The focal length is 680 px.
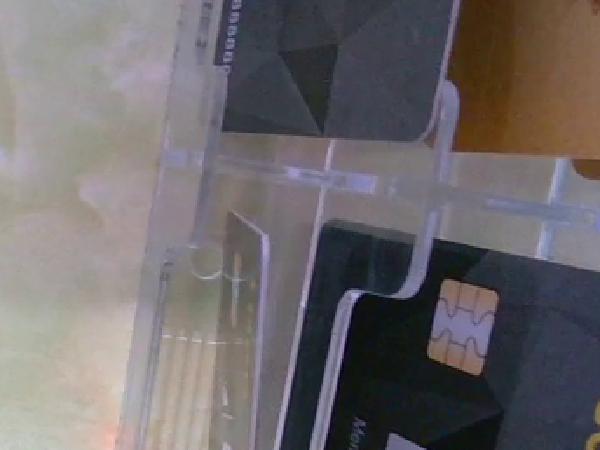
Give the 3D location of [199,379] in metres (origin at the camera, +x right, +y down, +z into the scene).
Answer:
(-0.020, 0.031, 0.132)

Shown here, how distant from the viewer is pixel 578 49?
0.291 feet

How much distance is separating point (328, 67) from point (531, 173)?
0.030 meters

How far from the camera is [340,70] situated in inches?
3.72

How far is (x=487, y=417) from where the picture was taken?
85mm

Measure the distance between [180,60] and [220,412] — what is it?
2.67 inches

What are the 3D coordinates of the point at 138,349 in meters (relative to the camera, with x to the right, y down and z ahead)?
(-0.031, 0.024, 0.129)

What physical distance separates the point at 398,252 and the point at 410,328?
1.1 cm

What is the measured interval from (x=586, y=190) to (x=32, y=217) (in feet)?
0.299

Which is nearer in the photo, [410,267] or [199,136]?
[410,267]

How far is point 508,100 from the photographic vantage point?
0.095 metres

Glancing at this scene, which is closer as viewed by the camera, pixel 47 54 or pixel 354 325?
pixel 354 325

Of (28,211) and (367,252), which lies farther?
(28,211)

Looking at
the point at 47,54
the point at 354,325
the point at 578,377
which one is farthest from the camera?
the point at 47,54

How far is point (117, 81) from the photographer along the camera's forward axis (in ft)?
0.405

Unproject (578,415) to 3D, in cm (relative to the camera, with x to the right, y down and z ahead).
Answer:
(3.1, 2.1, 7.7)

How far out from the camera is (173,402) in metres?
0.131

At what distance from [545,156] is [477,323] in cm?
2.3

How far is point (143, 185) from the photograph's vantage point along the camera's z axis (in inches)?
4.97

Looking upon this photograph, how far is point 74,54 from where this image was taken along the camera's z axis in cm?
12.1

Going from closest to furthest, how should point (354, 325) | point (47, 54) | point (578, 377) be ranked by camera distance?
point (578, 377) < point (354, 325) < point (47, 54)

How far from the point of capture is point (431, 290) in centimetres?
9.3

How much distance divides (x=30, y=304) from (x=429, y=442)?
0.077 m
